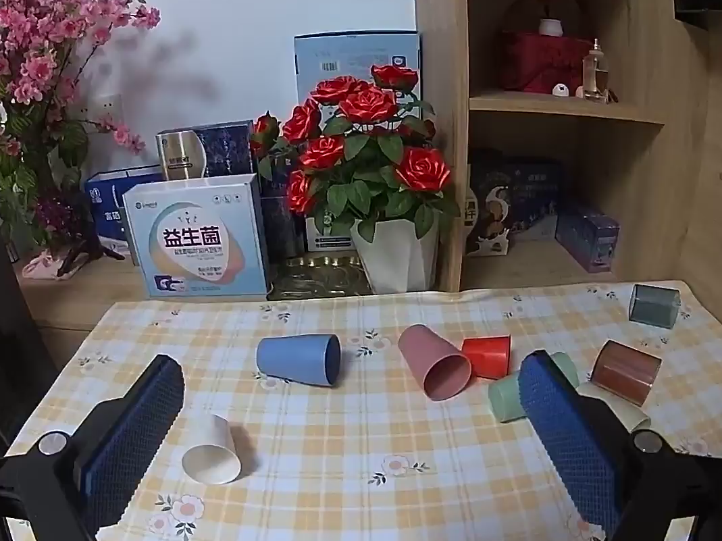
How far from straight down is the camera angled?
61 degrees

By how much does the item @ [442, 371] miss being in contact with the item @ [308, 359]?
8.7 cm

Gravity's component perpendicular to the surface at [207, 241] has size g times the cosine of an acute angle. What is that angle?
89 degrees

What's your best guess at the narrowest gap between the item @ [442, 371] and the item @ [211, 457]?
23.9 cm

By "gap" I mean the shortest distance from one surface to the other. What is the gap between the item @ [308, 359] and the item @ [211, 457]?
12.0 cm

